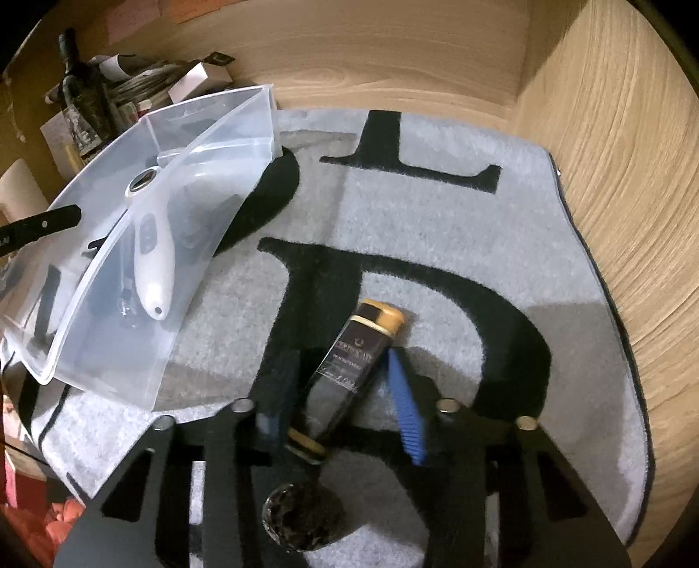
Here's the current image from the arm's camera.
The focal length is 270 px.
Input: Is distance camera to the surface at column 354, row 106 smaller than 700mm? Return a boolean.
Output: True
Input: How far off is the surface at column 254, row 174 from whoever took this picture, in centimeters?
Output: About 20.8cm.
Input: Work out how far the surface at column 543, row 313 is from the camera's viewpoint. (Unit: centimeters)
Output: About 13.4cm.
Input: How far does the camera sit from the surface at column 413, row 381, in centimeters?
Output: About 9.1cm.
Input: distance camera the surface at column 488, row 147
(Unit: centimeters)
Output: About 23.1cm.
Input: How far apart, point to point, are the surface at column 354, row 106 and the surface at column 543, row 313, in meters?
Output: About 0.371m.
